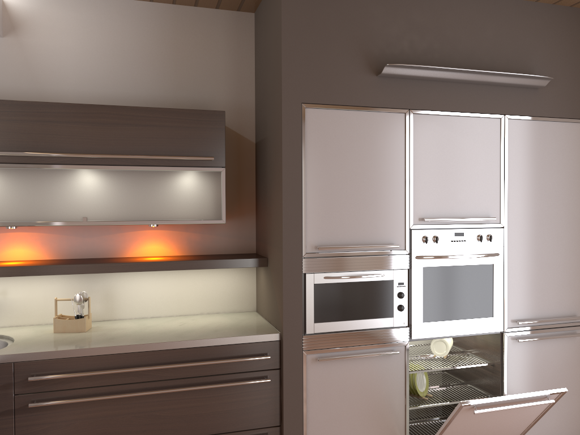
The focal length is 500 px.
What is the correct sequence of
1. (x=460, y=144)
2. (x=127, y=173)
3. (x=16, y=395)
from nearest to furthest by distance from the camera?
1. (x=16, y=395)
2. (x=127, y=173)
3. (x=460, y=144)

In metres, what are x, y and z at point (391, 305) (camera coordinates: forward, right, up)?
(2.64, 0.53, -0.46)

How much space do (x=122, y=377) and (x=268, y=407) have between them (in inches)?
28.4

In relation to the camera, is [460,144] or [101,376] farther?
[460,144]

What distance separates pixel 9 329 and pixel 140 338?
765 mm

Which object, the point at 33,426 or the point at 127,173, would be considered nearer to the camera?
the point at 33,426

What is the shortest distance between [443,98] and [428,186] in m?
0.48

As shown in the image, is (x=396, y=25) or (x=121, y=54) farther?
(x=121, y=54)

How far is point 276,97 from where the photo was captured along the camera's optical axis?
8.35 feet

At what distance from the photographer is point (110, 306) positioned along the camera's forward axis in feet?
9.21

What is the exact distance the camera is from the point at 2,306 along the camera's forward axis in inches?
105

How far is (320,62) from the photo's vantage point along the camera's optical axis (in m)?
2.50

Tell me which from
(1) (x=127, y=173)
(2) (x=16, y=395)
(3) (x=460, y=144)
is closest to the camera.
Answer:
(2) (x=16, y=395)

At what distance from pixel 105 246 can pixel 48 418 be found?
3.06 ft

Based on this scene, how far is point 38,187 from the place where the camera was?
242 centimetres

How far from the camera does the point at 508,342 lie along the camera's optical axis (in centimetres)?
286

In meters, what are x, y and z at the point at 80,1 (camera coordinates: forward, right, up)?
(2.74, -1.14, 1.18)

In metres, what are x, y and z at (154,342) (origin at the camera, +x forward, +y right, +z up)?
(2.34, -0.63, -0.58)

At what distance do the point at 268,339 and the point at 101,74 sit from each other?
1701 mm

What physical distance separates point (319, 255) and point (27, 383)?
1.44m

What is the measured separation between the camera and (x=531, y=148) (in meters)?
2.88

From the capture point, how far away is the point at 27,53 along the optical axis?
2.67 meters

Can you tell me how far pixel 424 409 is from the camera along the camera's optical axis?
339 cm
